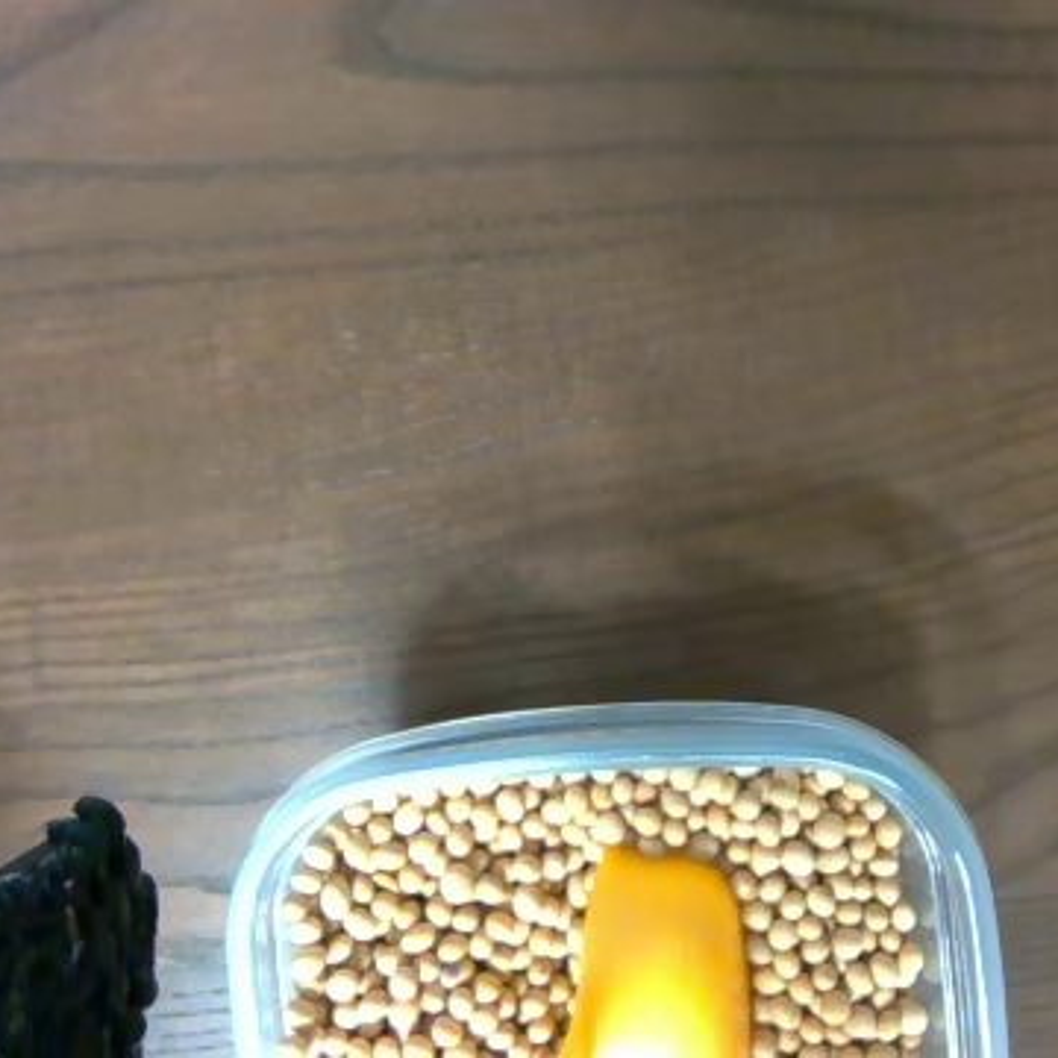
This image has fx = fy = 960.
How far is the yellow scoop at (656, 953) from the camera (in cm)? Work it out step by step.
Actual size ≈ 3.3 cm
Endpoints: (583, 953), (742, 953)
Size in pixels = 742 - 583 = 159 px
Distance = focal length * actual size / size in pixels = 960 * 3.3 / 159 = 19.9 cm
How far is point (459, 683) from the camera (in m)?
0.27
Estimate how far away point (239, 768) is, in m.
0.28
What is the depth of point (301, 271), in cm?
26.9
